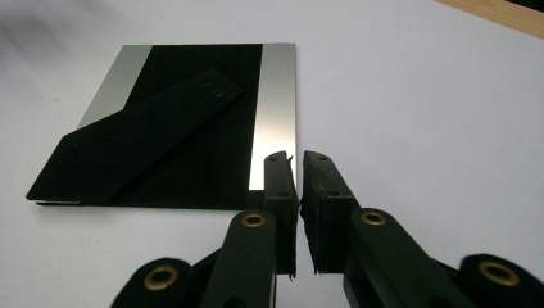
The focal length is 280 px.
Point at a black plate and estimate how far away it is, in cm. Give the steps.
Location: (192, 116)
Opposite edges: (48, 201), (207, 71)
Apparent size = √((207 − 48)² + (201 − 71)²) = 205 px
Actual size ≈ 13.8 cm
Distance from the camera = focal length × actual size / apparent size = 280 × 13.8 / 205 = 18.8 cm
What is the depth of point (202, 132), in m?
0.196
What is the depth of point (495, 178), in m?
0.175
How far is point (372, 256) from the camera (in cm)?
5.7
